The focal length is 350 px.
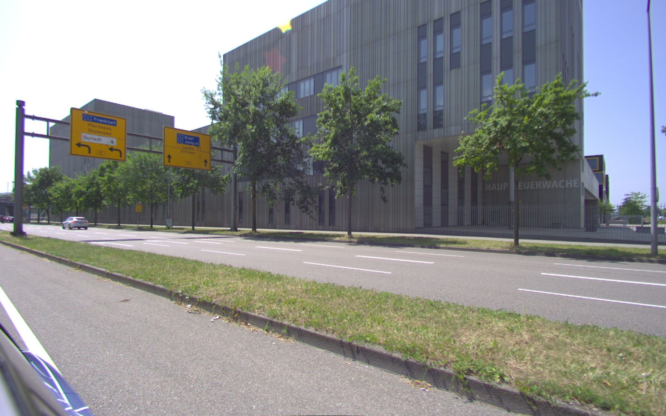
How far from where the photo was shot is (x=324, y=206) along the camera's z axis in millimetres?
33022

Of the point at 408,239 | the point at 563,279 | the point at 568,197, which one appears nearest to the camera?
the point at 563,279

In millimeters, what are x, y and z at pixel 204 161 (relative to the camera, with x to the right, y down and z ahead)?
(-10294, -3682, 28863)

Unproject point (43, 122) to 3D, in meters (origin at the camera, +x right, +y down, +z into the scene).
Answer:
(-17.22, -4.96, 20.94)

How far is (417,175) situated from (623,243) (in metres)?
13.2

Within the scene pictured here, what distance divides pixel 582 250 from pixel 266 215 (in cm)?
2948

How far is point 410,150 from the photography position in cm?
2743

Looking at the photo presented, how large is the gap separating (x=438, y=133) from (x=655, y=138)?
13705 millimetres

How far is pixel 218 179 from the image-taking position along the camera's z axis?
3642 centimetres

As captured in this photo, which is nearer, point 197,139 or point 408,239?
point 408,239

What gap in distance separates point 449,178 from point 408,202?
25.2ft

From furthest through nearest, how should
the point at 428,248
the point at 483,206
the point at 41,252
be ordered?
the point at 483,206 → the point at 428,248 → the point at 41,252

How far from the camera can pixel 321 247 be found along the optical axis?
1799 centimetres

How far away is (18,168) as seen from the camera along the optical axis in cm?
1993

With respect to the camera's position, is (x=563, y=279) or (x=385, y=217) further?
(x=385, y=217)

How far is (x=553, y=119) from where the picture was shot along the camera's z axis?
49.0 ft

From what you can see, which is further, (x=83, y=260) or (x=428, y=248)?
(x=428, y=248)

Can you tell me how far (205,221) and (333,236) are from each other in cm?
2600

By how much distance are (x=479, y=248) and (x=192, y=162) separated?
22.3m

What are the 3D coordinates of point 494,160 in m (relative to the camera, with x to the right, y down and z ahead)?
(8.80, -2.40, 18.31)

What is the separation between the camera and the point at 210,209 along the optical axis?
45980 millimetres

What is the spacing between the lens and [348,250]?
15.9m

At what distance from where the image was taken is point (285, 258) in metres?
12.1
